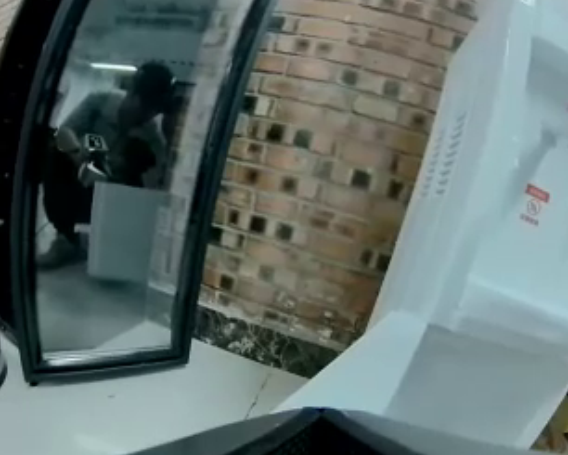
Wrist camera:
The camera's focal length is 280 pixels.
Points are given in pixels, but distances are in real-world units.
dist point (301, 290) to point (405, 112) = 52.7 centimetres
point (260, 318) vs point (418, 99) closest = point (418, 99)
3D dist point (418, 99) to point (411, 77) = 6.1 centimetres
